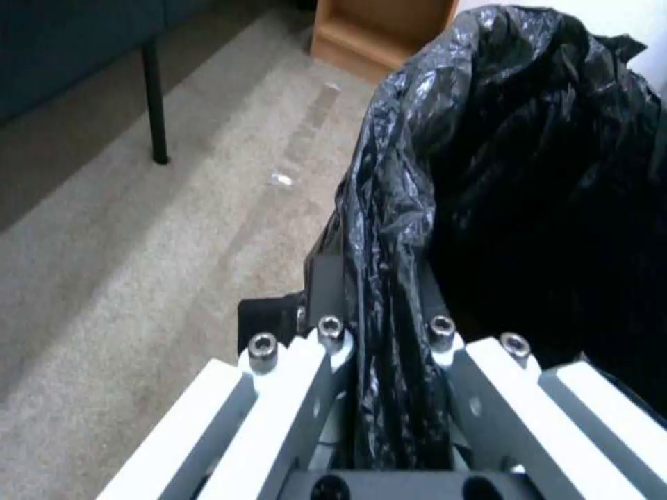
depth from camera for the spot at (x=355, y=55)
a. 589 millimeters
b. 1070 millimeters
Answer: b. 1070 millimeters
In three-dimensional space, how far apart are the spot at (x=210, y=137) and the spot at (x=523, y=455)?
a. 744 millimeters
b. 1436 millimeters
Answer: a. 744 millimeters
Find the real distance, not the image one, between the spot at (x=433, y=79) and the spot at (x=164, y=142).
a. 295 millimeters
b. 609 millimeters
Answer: b. 609 millimeters
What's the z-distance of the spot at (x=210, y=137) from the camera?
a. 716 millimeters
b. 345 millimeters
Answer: a. 716 millimeters
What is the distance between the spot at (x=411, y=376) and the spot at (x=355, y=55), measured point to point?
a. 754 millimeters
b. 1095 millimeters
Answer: b. 1095 millimeters
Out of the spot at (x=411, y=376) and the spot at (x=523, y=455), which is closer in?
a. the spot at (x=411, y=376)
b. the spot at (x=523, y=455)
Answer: b. the spot at (x=523, y=455)
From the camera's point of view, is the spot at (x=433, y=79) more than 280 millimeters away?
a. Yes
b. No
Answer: b. No
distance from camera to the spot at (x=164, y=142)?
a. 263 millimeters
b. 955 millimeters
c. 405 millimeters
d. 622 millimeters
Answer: d. 622 millimeters
